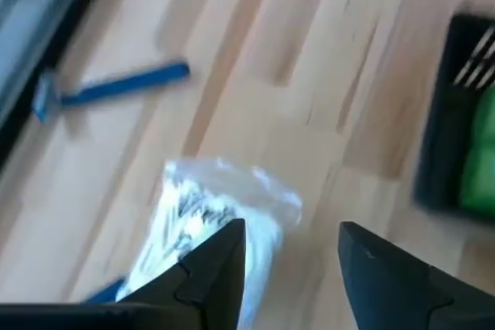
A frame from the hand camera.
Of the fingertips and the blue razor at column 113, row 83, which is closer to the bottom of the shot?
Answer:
The fingertips are closer to the bottom edge than the blue razor at column 113, row 83.
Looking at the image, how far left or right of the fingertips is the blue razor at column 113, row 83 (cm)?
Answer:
12.2 cm left, roughly.
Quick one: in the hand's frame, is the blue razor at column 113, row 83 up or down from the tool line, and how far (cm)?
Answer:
Go 3.9 cm up.
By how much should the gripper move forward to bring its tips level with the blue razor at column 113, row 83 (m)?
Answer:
0.166 m from the fingertips.
